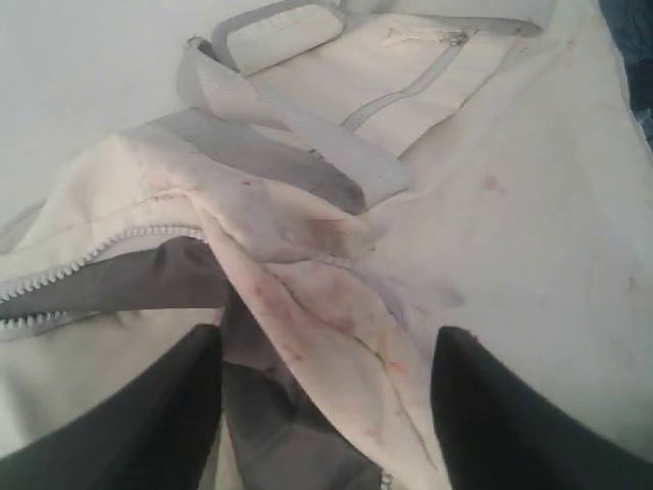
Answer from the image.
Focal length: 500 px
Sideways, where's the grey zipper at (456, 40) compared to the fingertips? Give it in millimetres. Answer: 107 millimeters right
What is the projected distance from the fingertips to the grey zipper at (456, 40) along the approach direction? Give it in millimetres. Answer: 343 millimeters
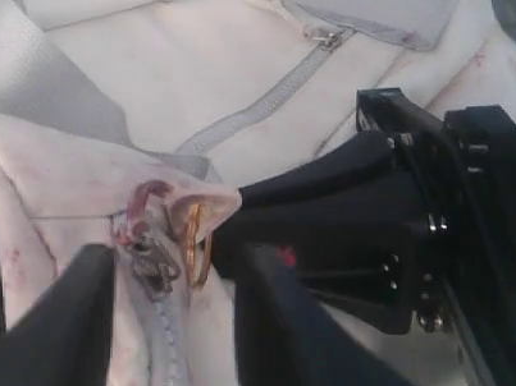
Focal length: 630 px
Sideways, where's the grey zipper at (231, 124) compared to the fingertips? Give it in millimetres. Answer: 26 millimeters right
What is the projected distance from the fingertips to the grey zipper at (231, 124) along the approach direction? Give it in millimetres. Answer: 172 millimeters
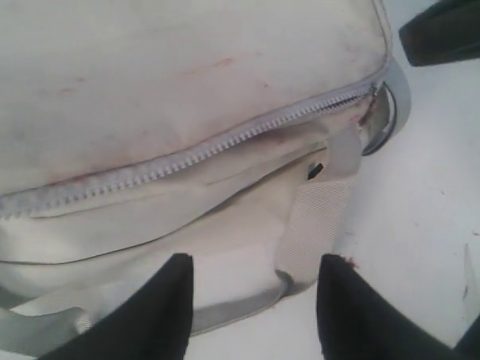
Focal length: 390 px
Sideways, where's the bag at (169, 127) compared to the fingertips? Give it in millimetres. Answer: 44 millimeters left
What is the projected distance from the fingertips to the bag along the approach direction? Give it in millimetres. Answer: 91 millimeters
